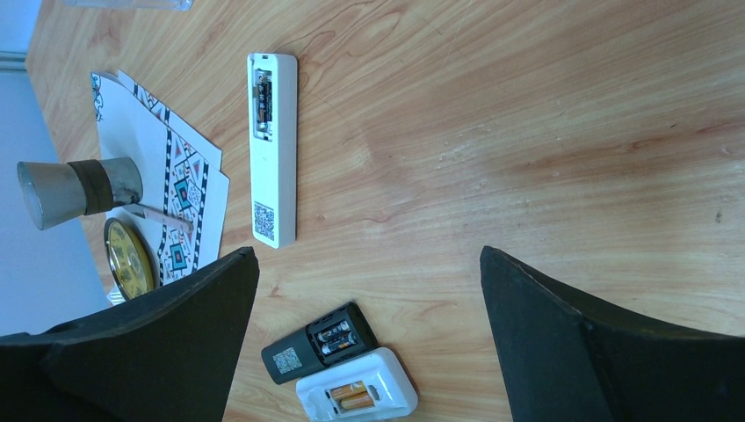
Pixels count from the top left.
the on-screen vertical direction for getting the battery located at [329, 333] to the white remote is up
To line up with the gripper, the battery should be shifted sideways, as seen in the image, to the right.
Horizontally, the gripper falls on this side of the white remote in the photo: right
